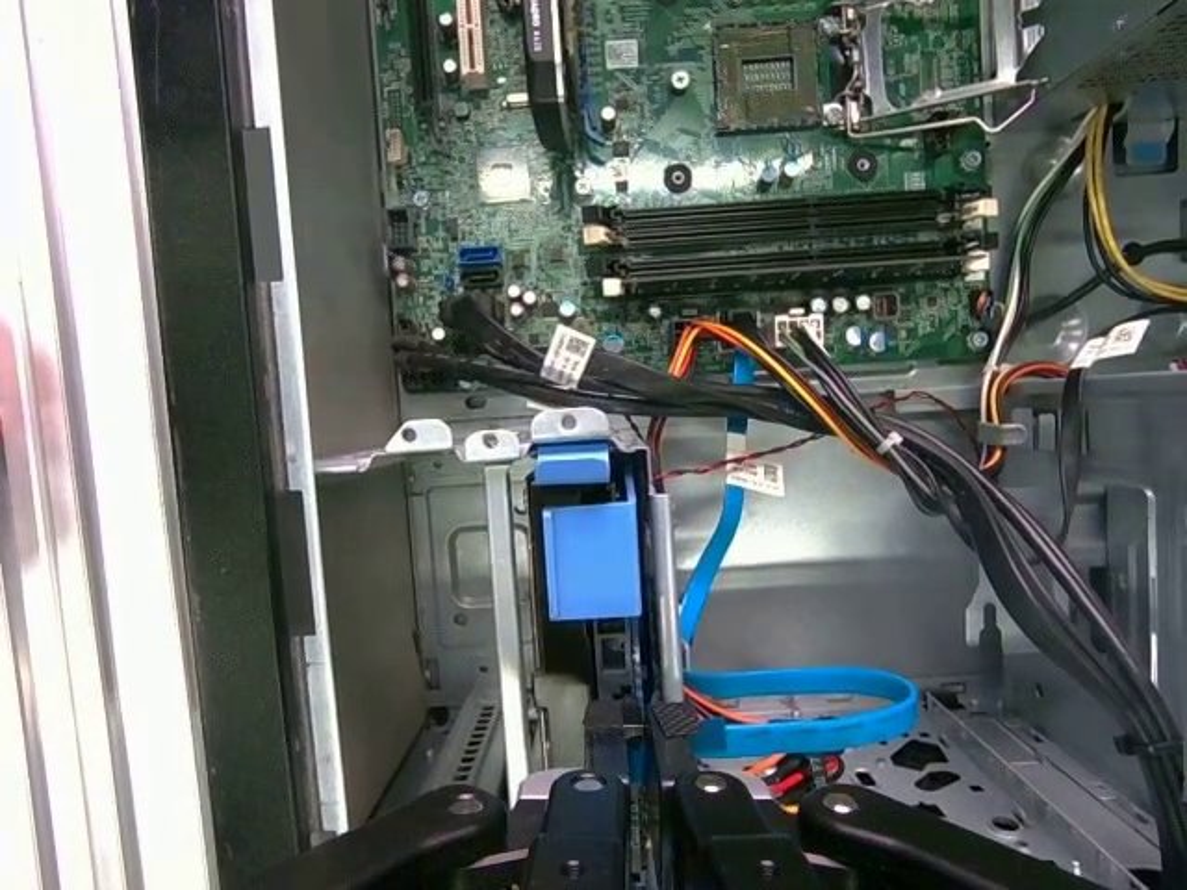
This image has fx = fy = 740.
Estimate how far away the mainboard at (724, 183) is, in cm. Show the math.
Real size ≈ 24.3 cm
Opposite edges: (386, 183), (985, 183)
Size in pixels = 985 − 386 = 599 px
Depth = focal length × real size ÷ size in pixels = 740 × 24.3 ÷ 599 = 30.0 cm
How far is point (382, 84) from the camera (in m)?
0.30
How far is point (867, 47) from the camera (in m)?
0.29
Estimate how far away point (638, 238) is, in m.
0.29
